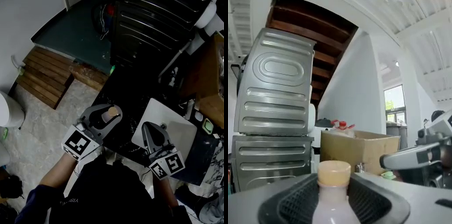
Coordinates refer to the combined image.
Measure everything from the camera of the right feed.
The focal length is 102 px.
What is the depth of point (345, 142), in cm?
71.3
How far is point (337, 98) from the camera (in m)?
1.91
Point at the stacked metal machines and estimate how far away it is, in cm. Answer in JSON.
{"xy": [273, 122], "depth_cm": 58.8}
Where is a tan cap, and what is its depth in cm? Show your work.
Pixel: (334, 172)
Edge pixels: (317, 173), (350, 173)
Size in the image = 350 - 317 = 33 px
Physical size ≈ 3.1 cm
Distance = focal length * physical size / size in the image = 102 * 3.1 / 33 = 9.6 cm
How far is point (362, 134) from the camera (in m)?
1.16
